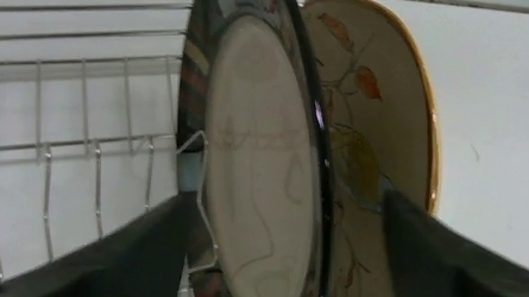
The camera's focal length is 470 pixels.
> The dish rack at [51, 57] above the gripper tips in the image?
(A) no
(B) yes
(B) yes
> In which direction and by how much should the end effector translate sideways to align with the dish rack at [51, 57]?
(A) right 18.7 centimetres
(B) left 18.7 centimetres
(B) left 18.7 centimetres
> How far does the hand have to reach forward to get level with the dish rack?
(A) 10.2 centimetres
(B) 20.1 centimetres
(B) 20.1 centimetres
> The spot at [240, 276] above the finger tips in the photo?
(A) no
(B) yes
(A) no
